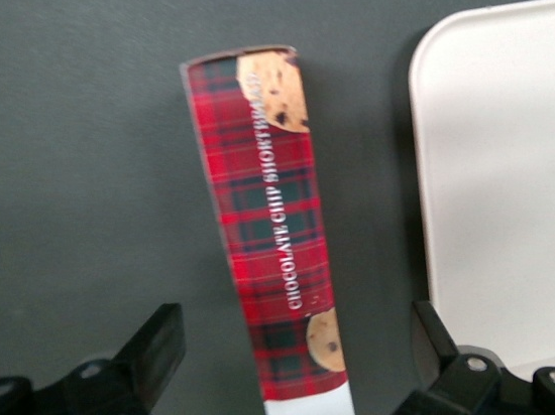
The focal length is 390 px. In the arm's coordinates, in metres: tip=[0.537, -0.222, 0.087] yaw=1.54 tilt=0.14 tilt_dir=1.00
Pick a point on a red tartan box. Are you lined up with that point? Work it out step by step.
Red tartan box: at (269, 234)
Spot straight below the gripper: (293, 303)
Offset right in the picture ≈ -0.008 m
Offset up in the picture ≈ 0.035 m
Picture right, in the arm's axes = (cos(yaw), sin(yaw)) = (cos(1.54), sin(1.54)) = (0.031, 1.000)
Picture up, in the arm's axes = (-sin(yaw), cos(yaw)) = (-1.000, 0.031)
Move = offset right × picture right + offset up × picture up = -0.008 × (0.031, 1.000) + 0.035 × (-1.000, 0.031) = (-0.035, -0.007) m
New position = tip + move = (0.537, -0.222) + (-0.035, -0.007) = (0.502, -0.229) m
Length of the move = √((-0.035)² + (-0.007)²) = 0.036 m
Lined up (within 0.02 m)? 0.036 ≥ 0.02, so no
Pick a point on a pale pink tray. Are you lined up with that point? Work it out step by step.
Pale pink tray: at (531, 183)
Spot straight below the gripper: (293, 303)
Offset right in the picture ≈ 0.158 m
Offset up in the picture ≈ 0.026 m
Picture right, in the arm's axes = (cos(yaw), sin(yaw)) = (cos(1.54), sin(1.54)) = (0.031, 1.000)
Picture up, in the arm's axes = (-sin(yaw), cos(yaw)) = (-1.000, 0.031)
Move = offset right × picture right + offset up × picture up = 0.158 × (0.031, 1.000) + 0.026 × (-1.000, 0.031) = (-0.021, 0.159) m
New position = tip + move = (0.537, -0.222) + (-0.021, 0.159) = (0.516, -0.063) m
Length of the move = √((-0.021)² + 0.159²) = 0.160 m
Lined up (within 0.02 m)? 0.160 ≥ 0.02, so no
